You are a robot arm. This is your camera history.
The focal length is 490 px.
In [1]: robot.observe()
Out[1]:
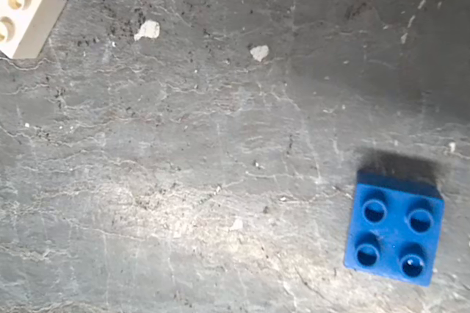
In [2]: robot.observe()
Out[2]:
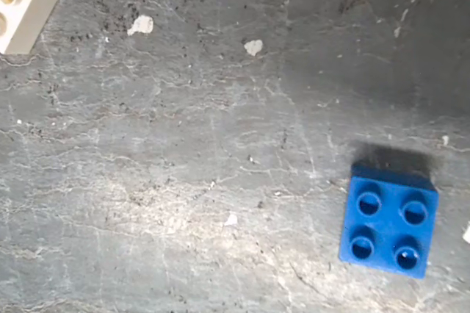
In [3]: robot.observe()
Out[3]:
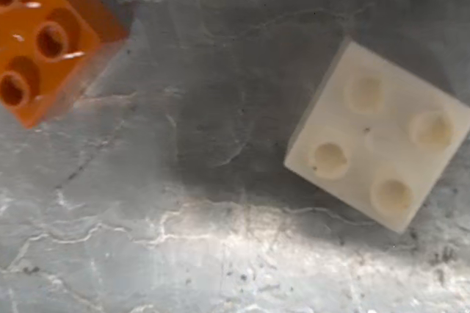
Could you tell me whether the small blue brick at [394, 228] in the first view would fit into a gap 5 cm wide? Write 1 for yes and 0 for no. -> 1
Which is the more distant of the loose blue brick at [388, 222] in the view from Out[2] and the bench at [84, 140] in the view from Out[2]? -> Probably the bench.
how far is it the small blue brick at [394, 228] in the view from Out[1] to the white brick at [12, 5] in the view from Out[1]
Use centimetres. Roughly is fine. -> Estimated: 18 cm.
